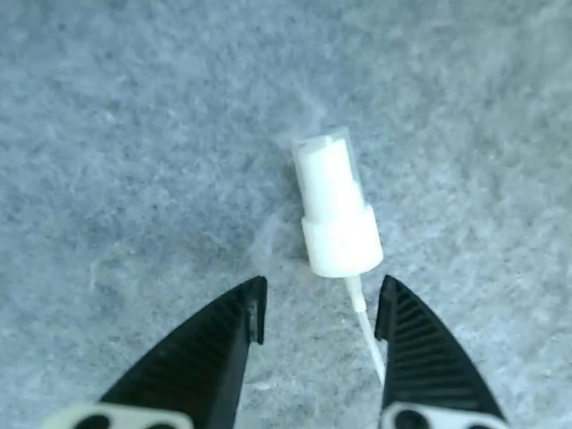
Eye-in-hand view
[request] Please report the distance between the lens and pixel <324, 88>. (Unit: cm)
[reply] 11.8 cm.
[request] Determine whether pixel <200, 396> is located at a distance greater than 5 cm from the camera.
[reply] Yes.
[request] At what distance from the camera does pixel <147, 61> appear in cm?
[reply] 11.6 cm.
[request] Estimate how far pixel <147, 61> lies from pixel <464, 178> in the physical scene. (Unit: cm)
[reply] 10.1 cm.
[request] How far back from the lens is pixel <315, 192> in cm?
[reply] 11.9 cm.
